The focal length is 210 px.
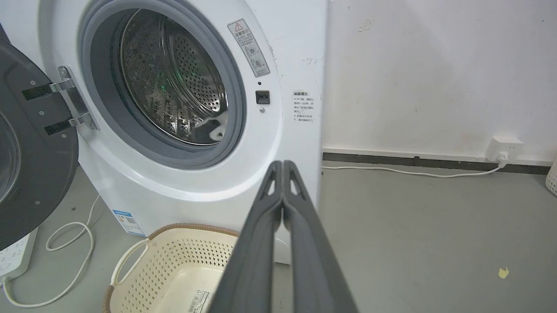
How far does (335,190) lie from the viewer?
0.826 meters

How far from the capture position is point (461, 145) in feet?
2.669

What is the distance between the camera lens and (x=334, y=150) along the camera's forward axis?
957mm

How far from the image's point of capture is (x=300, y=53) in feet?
0.922

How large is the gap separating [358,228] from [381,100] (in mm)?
480

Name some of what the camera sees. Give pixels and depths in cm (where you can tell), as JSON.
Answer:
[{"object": "power strip", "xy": [13, 260]}, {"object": "socket", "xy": [503, 149], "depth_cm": 75.3}]

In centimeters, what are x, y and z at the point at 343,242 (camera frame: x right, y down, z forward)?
(19.8, 26.9, 63.6)

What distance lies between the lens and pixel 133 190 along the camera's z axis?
1.768ft

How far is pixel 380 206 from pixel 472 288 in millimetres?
311

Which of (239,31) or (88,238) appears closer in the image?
(239,31)

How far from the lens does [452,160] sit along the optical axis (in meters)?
0.838

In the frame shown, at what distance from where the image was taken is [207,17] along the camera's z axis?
0.984 ft

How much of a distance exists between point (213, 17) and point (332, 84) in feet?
1.982

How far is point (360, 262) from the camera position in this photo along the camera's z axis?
22.89 inches

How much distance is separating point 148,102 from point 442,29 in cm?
89.7

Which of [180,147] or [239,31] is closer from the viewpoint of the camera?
[239,31]

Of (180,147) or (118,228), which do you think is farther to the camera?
(118,228)

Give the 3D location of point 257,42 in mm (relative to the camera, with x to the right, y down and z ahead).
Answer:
(-28, -159, 302)
